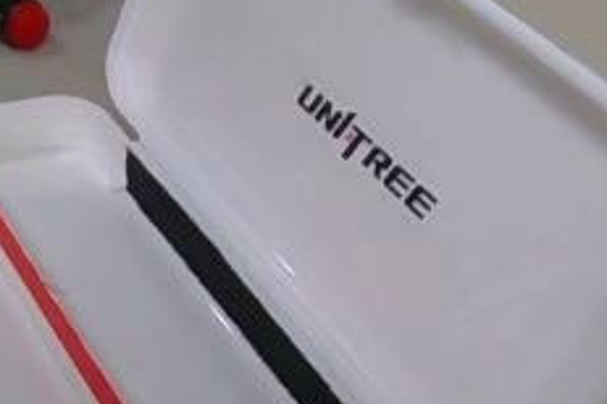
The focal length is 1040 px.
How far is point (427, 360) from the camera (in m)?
0.242
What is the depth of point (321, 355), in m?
0.259
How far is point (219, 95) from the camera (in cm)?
29.2
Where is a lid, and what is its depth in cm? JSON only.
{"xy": [479, 237], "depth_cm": 23.0}
